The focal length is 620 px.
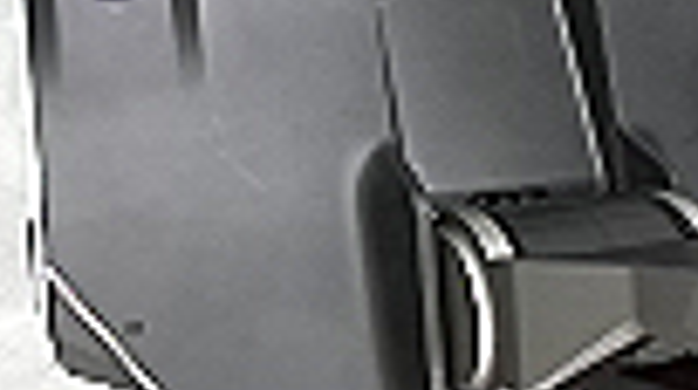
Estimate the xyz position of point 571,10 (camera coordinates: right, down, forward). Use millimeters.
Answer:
(193, -161, 529)

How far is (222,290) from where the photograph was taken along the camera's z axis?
0.40 metres

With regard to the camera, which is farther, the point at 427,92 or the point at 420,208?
the point at 427,92

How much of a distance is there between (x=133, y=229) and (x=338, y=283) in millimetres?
130

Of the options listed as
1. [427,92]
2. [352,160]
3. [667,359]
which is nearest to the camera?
[667,359]

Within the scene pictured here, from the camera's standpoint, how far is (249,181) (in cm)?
40.9

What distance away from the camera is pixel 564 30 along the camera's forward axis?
531mm

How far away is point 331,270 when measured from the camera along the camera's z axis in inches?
16.04

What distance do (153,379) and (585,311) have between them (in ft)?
0.83

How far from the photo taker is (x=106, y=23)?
402 millimetres

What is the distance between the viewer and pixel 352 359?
0.40m

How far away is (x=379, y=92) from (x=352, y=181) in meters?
0.07

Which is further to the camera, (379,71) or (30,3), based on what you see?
(379,71)

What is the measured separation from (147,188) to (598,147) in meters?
0.35

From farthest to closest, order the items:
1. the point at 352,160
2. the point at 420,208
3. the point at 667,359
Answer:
the point at 352,160
the point at 420,208
the point at 667,359

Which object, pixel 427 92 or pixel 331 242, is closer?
pixel 331 242

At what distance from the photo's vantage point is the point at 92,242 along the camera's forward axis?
38.5cm

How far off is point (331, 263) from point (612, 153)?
259 millimetres

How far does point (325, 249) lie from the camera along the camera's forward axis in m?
0.41

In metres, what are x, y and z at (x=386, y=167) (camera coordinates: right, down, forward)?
(0.026, -0.018, 0.422)

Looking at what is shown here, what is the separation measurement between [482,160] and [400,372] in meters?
0.18

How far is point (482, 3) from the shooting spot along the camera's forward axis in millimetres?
521

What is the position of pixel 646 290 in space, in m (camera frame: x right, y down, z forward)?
(0.182, 0.059, 0.363)
